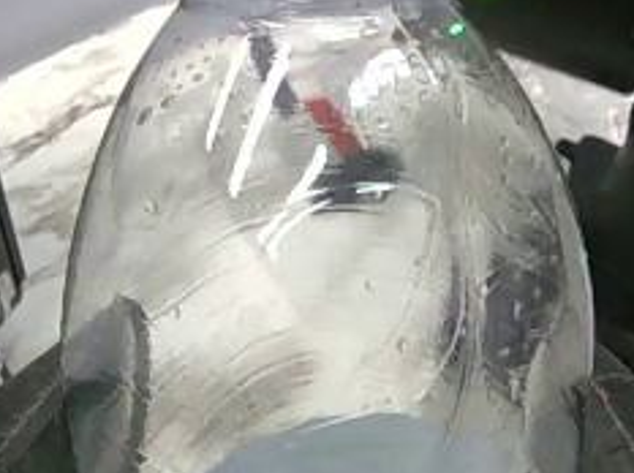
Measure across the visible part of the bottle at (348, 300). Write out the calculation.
Actual size ≈ 5.5 cm
Opposite edges: (66, 300), (589, 300)
Apparent size = 589 - 66 = 523 px
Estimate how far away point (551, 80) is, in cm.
56.4
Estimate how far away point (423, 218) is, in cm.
9.8
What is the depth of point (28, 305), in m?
0.520
